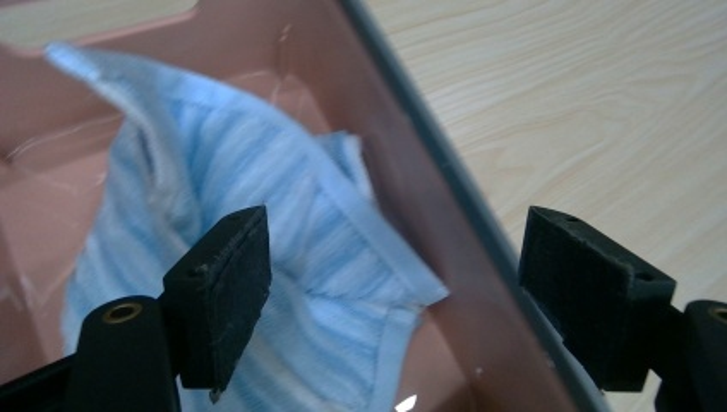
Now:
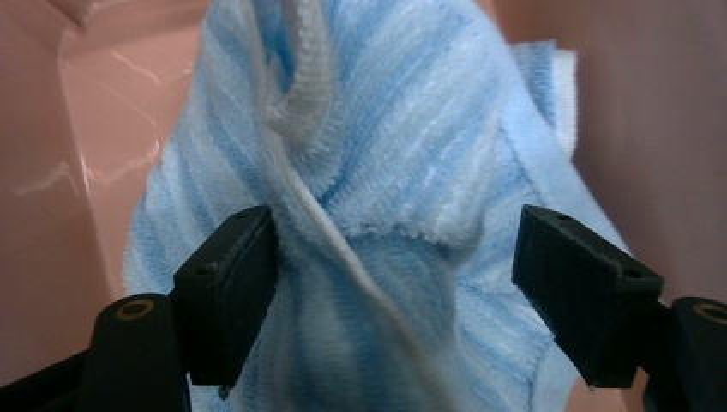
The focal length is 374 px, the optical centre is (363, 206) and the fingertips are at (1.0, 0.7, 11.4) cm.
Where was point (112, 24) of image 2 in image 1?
[36, 158]
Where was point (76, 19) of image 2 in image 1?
[7, 158]
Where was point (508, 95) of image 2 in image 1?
[320, 166]
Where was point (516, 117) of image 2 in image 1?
[329, 179]
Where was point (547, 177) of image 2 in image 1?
[356, 213]
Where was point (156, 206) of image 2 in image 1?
[84, 278]
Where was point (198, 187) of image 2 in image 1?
[114, 259]
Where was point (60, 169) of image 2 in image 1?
[3, 294]
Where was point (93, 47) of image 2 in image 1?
[21, 176]
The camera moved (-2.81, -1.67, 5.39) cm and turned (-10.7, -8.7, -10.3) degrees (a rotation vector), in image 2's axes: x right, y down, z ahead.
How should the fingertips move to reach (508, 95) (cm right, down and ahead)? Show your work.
In image 1: (320, 166)
Lens distortion: small
Corrected for the turn = (320, 166) rotated by (10.7, 8.7, 10.3) degrees = (391, 91)
Disparity in x = 391 - 508 = -117 px
Pixels from centre = 391 - 363 = 28 px
Depth = (focal length * move right - pixels from centre * move ahead) / disparity = (374 * (-2.81) - 28 * 5.39) / (-117) = (-1050.94 - 150.92) / (-117) = -1201.86 / (-117) = 10.3 cm
Right of the camera = (x - centre x) * depth / focal length = (508 - 363) * 10.3 / 374 = 4.0 cm
Down from the camera = (y - centre y) * depth / focal length = (95 - 206) * 10.3 / 374 = -3.1 cm
From the fingertips = (right, down, depth) - fingertips = (4.0, -3.1, 10.3) - (1.0, 0.7, 11.4) = (3.0, -3.8, -1.1) cm
Between the fingers? no
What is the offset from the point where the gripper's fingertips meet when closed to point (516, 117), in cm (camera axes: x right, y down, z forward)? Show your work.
In image 1: (329, 179)
Lens distortion: small
Corrected for the turn = (329, 179) rotated by (10.7, 8.7, 10.3) degrees = (398, 107)
Disparity in x = 398 - 516 = -118 px
Pixels from centre = 398 - 363 = 35 px
Depth = (focal length * move right - pixels from centre * move ahead) / disparity = (374 * (-2.81) - 35 * 5.39) / (-118) = (-1050.94 - 188.65) / (-118) = -1239.59 / (-118) = 10.5 cm
Right of the camera = (x - centre x) * depth / focal length = (516 - 363) * 10.5 / 374 = 4.3 cm
Down from the camera = (y - centre y) * depth / focal length = (117 - 206) * 10.5 / 374 = -2.5 cm
From the fingertips = (right, down, depth) - fingertips = (4.3, -2.5, 10.5) - (1.0, 0.7, 11.4) = (3.3, -3.2, -0.9) cm
Between the fingers? no
